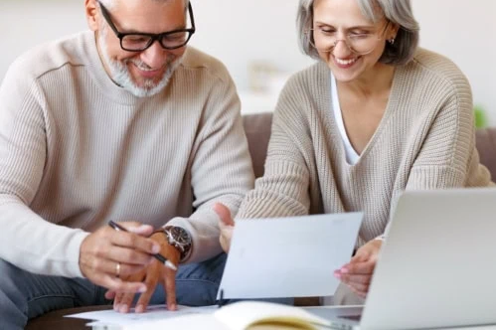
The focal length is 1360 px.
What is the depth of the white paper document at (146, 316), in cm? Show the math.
Opposite edges: (67, 317), (213, 306)
True size: about 20.8 cm
Apparent size = sqrt((213 - 67)^2 + (317 - 306)^2) = 146 px
Distance = focal length * true size / apparent size = 1360 * 20.8 / 146 = 193.8 cm
